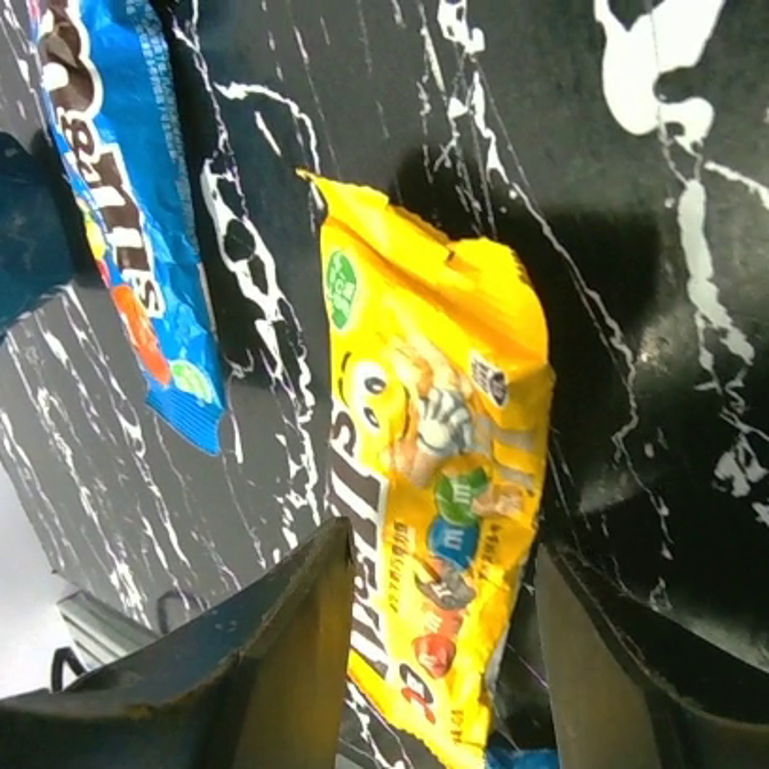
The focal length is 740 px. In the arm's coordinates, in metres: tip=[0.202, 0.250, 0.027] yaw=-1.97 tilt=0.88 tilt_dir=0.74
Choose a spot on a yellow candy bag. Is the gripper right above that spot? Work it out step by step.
Yellow candy bag: pixel (443, 377)
Spot straight below the gripper: (439, 556)
Error right in the image ≈ 0.002 m
Error up in the image ≈ 0.040 m
Image right, in the arm's axes = (cos(yaw), sin(yaw)) = (cos(-1.97), sin(-1.97)) = (-0.389, -0.921)
Image up, in the arm's axes = (-sin(yaw), cos(yaw)) = (0.921, -0.389)
Move = error right · image right + error up · image up = 0.002 · (-0.389, -0.921) + 0.040 · (0.921, -0.389) = (0.036, -0.017) m
Target = tip + move = (0.202, 0.250) + (0.036, -0.017) = (0.238, 0.233) m
Length of the move = √(0.036² + (-0.017)²) = 0.040 m
Lined up (within 0.02 m)? 0.040 ≥ 0.02, so no
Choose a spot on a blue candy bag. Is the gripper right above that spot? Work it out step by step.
Blue candy bag: pixel (104, 55)
Spot straight below the gripper: (439, 556)
Error right in the image ≈ -0.110 m
Error up in the image ≈ 0.087 m
Image right, in the arm's axes = (cos(yaw), sin(yaw)) = (cos(-1.97), sin(-1.97)) = (-0.389, -0.921)
Image up, in the arm's axes = (-sin(yaw), cos(yaw)) = (0.921, -0.389)
Move = error right · image right + error up · image up = -0.110 · (-0.389, -0.921) + 0.087 · (0.921, -0.389) = (0.123, 0.067) m
Target = tip + move = (0.202, 0.250) + (0.123, 0.067) = (0.325, 0.317) m
Length of the move = √(0.123² + 0.067²) = 0.140 m
Lined up (within 0.02 m)? 0.140 ≥ 0.02, so no
